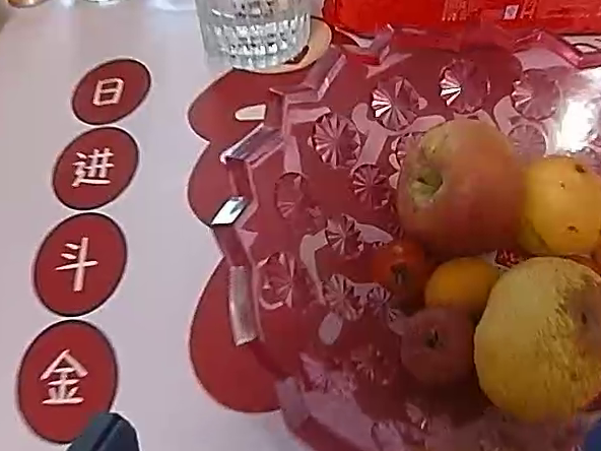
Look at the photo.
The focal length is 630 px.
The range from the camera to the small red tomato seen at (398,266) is 0.284m.
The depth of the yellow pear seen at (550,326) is 0.232m.
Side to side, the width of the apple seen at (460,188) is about 0.059m.
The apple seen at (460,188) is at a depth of 0.278m.
